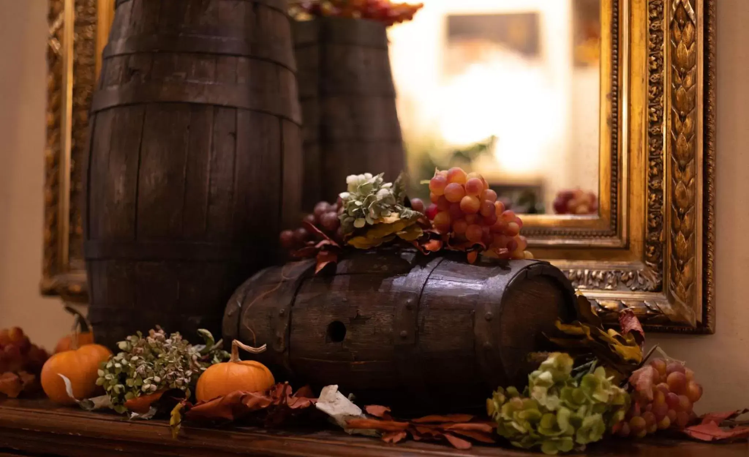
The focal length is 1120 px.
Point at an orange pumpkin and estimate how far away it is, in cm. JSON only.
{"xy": [234, 375], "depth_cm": 115.9}
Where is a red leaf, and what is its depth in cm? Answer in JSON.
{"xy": [377, 424], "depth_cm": 110.1}
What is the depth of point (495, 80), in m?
1.428
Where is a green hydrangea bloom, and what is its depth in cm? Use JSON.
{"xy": [558, 407], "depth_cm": 105.2}
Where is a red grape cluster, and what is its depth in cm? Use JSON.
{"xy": [474, 213], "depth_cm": 118.2}
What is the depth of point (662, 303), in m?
1.321
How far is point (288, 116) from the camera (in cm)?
137.3
